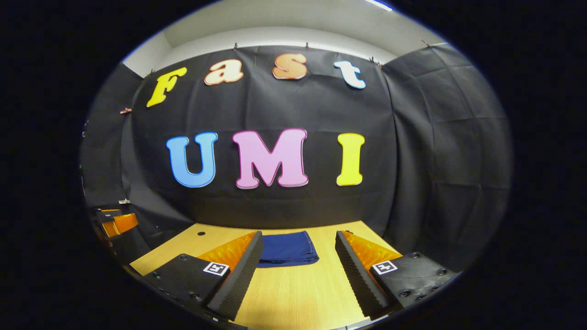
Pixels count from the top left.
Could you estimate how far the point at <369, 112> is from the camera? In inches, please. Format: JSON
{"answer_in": 29.6}

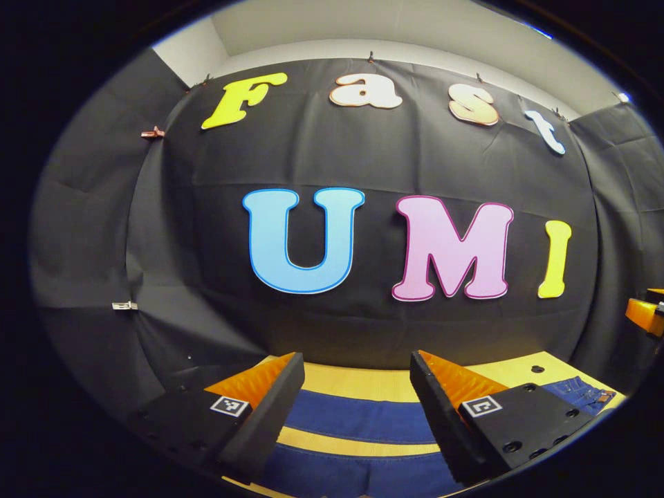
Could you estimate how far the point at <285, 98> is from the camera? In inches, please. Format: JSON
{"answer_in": 22.7}

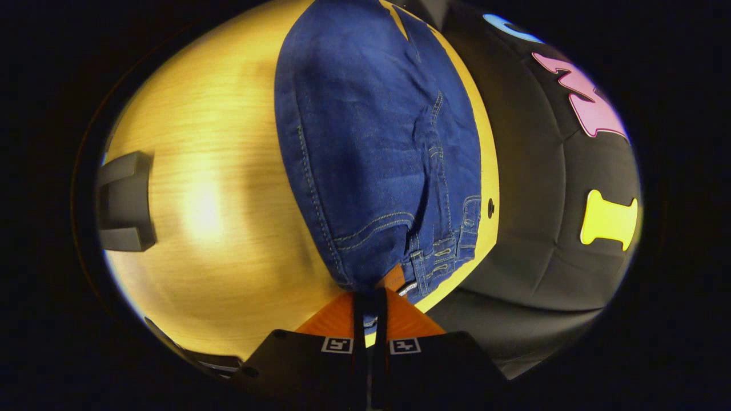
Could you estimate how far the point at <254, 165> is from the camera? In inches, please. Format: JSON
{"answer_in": 3.5}

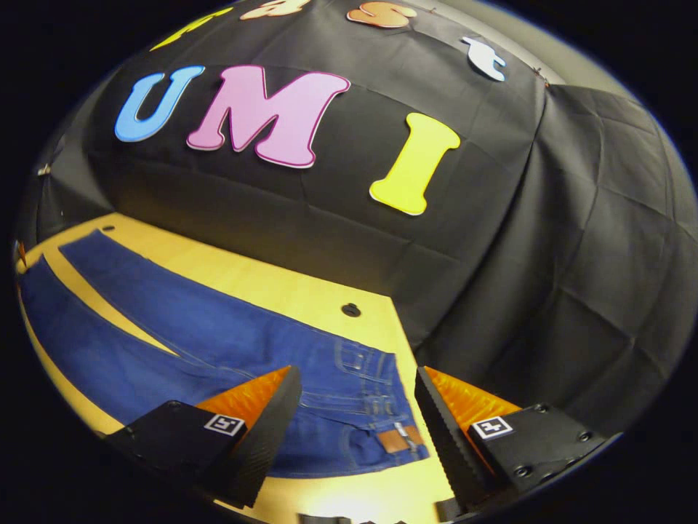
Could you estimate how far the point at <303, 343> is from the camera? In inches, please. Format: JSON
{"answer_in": 15.4}

